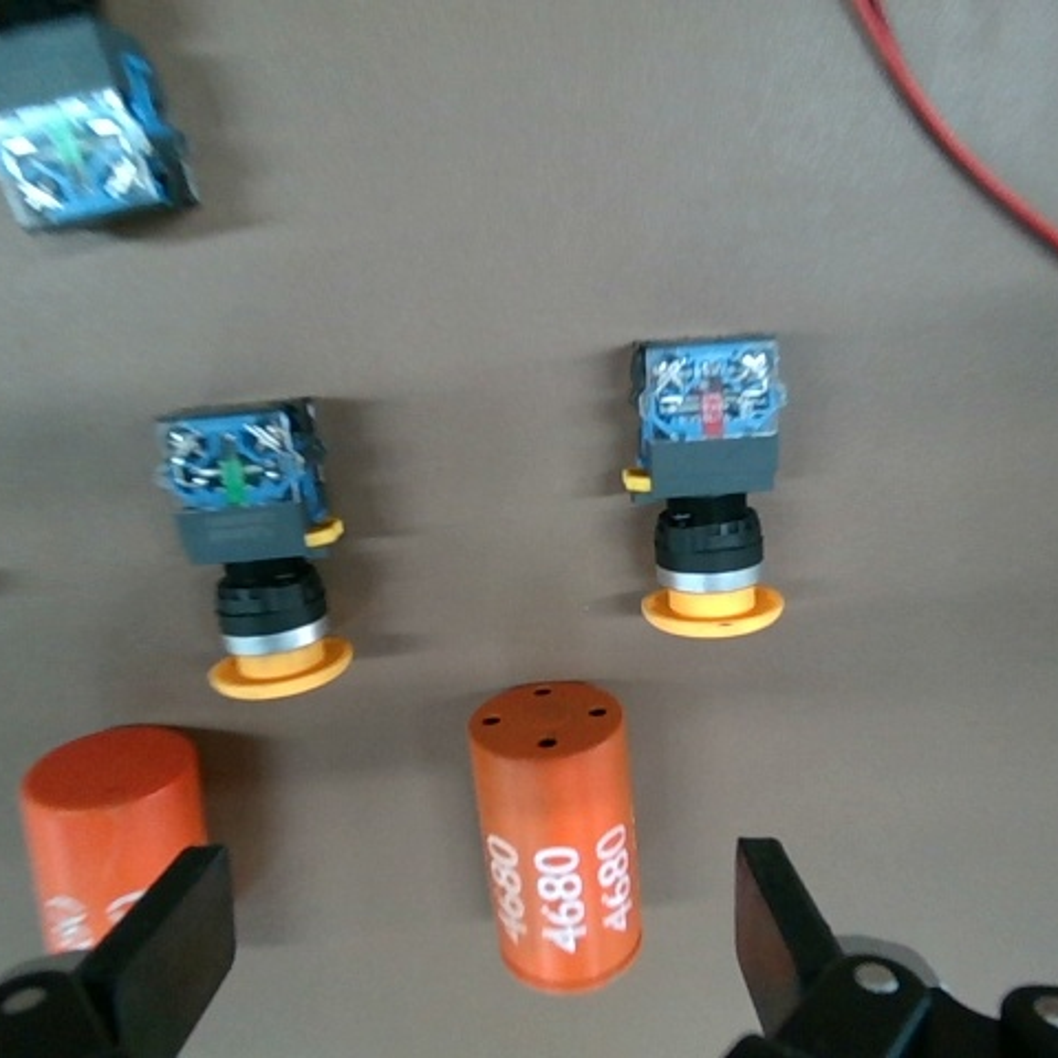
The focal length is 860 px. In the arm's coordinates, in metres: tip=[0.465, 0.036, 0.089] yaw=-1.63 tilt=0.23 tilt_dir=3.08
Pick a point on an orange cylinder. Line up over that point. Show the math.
Orange cylinder: at (547, 743)
Where the gripper would land: (507, 637)
Error right in the image ≈ 0.011 m
Error up in the image ≈ -0.018 m
Image right, in the arm's axes = (cos(yaw), sin(yaw)) = (cos(-1.63), sin(-1.63)) = (-0.059, -0.998)
Image up, in the arm's axes = (-sin(yaw), cos(yaw)) = (0.998, -0.059)
Move = error right × image right + error up × image up = 0.011 × (-0.059, -0.998) + (-0.018) × (0.998, -0.059) = (-0.019, -0.010) m
Target = tip + move = (0.465, 0.036) + (-0.019, -0.010) = (0.446, 0.026) m
Distance to move = √((-0.019)² + (-0.010)²) = 0.021 m
Already lined up (within 0.02 m)? 0.021 ≥ 0.02, so no
